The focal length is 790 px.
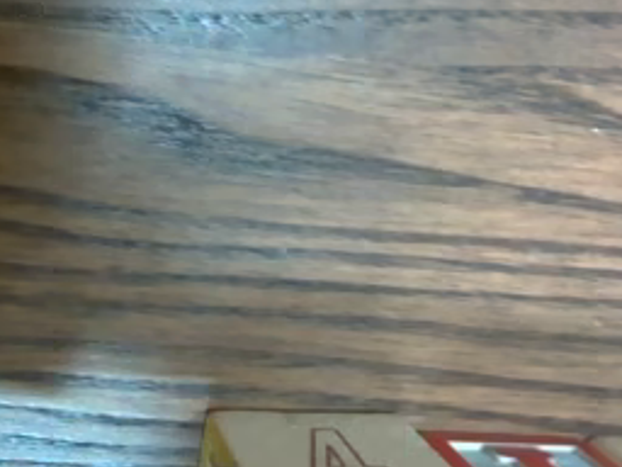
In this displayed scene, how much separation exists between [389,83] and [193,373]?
0.160 ft

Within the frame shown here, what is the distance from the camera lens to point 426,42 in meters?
0.112

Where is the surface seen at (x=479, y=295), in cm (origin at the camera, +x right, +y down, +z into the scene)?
(2.4, 0.9, 12.6)

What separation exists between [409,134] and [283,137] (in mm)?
18

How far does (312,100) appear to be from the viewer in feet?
0.357

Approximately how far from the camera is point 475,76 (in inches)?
4.57

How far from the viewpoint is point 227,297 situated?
112 millimetres

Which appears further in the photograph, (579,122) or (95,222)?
(579,122)

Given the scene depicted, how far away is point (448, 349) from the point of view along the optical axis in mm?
127

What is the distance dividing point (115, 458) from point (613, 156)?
0.280ft

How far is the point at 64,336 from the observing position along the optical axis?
0.105 metres

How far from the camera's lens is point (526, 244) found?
0.126 m

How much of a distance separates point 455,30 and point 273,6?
0.085 ft

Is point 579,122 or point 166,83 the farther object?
point 579,122

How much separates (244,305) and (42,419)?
0.033 metres

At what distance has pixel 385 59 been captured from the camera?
0.111 metres

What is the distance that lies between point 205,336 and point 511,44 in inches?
2.30

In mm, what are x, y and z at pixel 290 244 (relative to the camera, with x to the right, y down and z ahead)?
(-3, 2, 113)

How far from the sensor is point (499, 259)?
126 mm

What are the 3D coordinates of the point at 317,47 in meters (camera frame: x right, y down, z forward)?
(0.000, -0.025, 0.107)
